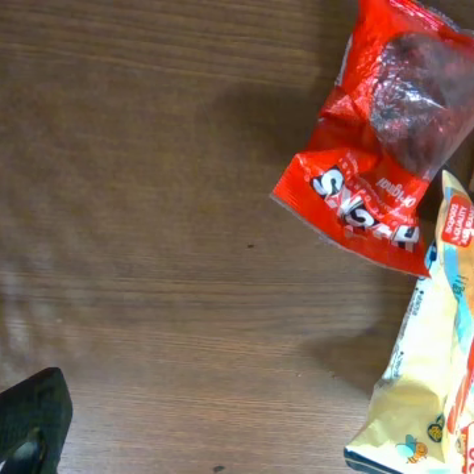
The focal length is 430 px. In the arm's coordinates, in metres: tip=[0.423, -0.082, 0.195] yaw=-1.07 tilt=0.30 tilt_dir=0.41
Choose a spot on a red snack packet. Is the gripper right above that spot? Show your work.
Red snack packet: at (423, 73)
Where the gripper would land: (273, 241)
Offset right in the image ~ 0.083 m
Offset up in the image ~ 0.104 m
Image right, in the arm's axes = (cos(yaw), sin(yaw)) = (cos(-1.07), sin(-1.07)) = (0.480, -0.877)
Image up, in the arm's axes = (-sin(yaw), cos(yaw)) = (0.877, 0.480)
Move = offset right * image right + offset up * image up = 0.083 * (0.480, -0.877) + 0.104 * (0.877, 0.480) = (0.131, -0.023) m
Target = tip + move = (0.423, -0.082) + (0.131, -0.023) = (0.554, -0.105) m
Distance to move = sqrt(0.131**2 + (-0.023)**2) = 0.133 m
Lined up (within 0.02 m)? 0.133 >= 0.02, so no
